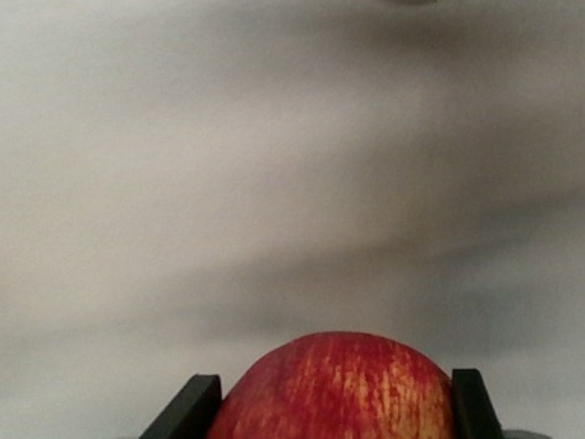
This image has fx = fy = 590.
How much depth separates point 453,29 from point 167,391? approximately 3.0 in
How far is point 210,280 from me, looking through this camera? approximately 8.1 in
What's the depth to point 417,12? approximately 6.1 in
